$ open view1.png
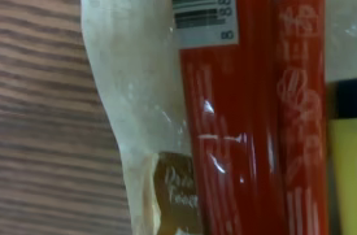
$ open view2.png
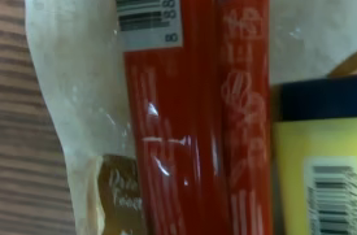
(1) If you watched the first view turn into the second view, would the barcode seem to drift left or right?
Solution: left
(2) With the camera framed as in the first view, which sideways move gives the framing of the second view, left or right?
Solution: right
